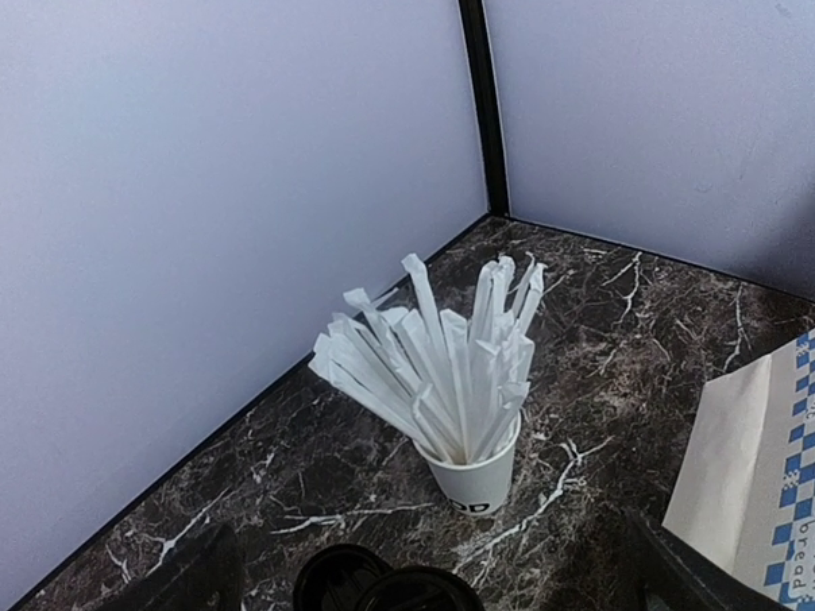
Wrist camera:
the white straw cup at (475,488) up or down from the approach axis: down
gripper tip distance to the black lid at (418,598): 19.4 cm
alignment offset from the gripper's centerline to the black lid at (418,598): left 0.4 cm and down 17.2 cm
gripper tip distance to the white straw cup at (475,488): 28.5 cm
